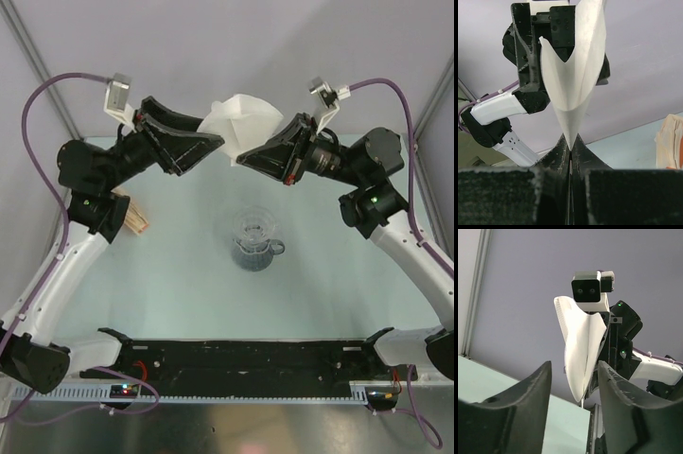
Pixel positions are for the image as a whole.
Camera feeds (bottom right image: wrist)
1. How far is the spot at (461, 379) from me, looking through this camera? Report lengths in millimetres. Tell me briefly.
The depth of the spot at (461, 379) is 784 millimetres.
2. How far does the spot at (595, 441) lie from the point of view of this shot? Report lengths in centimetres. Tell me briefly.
The spot at (595, 441) lies at roughly 72.9 centimetres from the camera.
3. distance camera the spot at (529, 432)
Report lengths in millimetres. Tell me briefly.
The spot at (529, 432) is at a depth of 83 millimetres.
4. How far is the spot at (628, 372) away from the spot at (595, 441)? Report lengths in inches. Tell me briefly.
The spot at (595, 441) lies at a distance from the spot at (628, 372) of about 19.8 inches.
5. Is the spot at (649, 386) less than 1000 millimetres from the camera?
Yes.
